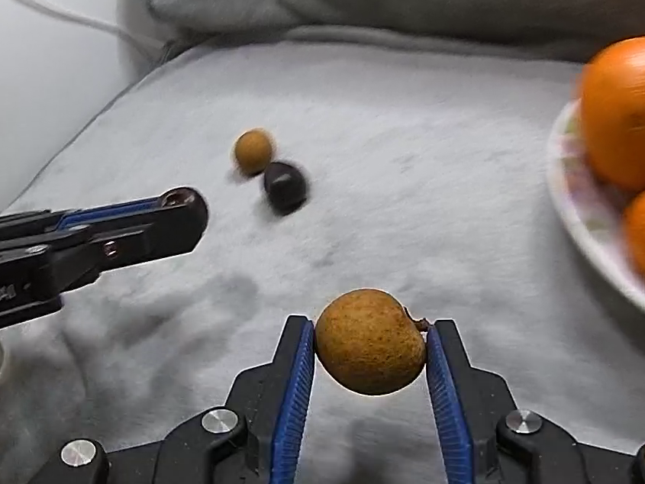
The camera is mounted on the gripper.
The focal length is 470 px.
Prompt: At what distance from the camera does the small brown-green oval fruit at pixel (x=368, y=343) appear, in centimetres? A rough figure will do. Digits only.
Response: 11

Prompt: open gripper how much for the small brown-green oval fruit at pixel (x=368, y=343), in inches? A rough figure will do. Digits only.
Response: 1

